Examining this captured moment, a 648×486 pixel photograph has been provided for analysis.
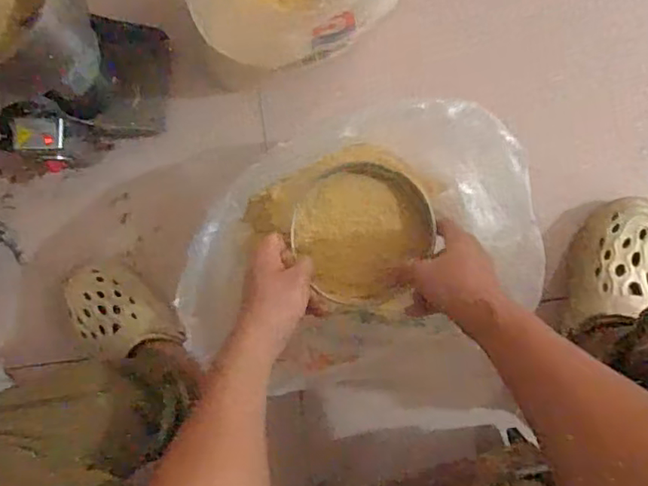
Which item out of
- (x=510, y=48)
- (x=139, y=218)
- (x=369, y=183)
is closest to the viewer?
(x=369, y=183)

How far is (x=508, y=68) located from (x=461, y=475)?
2.008ft

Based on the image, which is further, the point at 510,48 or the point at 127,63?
the point at 510,48

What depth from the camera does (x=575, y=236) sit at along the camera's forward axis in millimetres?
727

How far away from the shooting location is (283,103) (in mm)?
816

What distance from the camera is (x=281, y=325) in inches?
20.11

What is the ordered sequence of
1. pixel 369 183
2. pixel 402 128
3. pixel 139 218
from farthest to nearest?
pixel 139 218 → pixel 402 128 → pixel 369 183

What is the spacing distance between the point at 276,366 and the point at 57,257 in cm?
38.9

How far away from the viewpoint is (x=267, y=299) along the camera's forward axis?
0.525 metres

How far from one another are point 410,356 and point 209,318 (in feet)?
0.895

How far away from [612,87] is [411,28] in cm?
29.3

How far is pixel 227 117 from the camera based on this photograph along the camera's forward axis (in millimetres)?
830

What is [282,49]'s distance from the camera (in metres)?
0.744

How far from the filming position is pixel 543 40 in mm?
892

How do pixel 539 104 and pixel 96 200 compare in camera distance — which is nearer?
pixel 96 200

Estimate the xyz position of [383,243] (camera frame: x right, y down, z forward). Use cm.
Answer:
(5.9, 0.1, 61.2)

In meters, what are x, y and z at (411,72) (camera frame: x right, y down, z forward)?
(0.126, -0.254, 0.903)

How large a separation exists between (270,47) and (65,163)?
300 millimetres

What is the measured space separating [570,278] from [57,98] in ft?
2.080

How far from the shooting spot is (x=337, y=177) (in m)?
0.602

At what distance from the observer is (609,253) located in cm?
68.1

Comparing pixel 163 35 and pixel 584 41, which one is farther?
pixel 584 41

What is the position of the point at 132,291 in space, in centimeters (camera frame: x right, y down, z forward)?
(-24.6, 6.2, 72.4)
